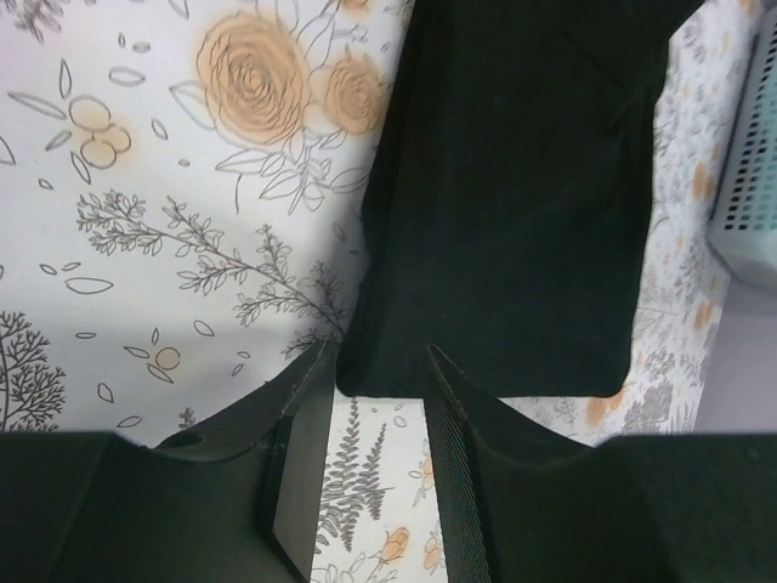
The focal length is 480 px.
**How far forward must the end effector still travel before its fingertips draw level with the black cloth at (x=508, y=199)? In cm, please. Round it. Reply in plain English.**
Moving straight along its axis, the tool tip reaches the level of the black cloth at (x=508, y=199) after 10 centimeters.

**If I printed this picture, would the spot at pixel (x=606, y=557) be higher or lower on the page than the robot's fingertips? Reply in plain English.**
The spot at pixel (x=606, y=557) is lower in the picture.

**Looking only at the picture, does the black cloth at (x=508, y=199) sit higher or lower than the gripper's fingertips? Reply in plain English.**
The black cloth at (x=508, y=199) is higher in the picture.

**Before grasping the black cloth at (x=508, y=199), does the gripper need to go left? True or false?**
false

